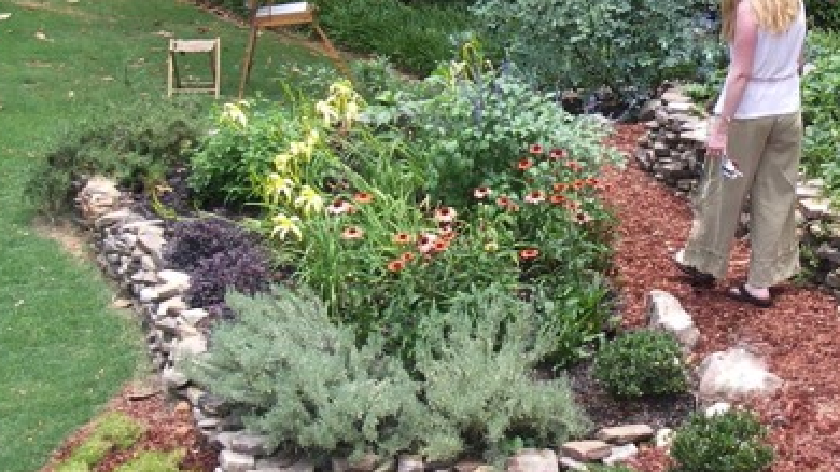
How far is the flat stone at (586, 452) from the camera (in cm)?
592.2
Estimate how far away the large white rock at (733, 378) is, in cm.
630.1
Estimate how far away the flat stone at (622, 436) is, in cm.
600.8
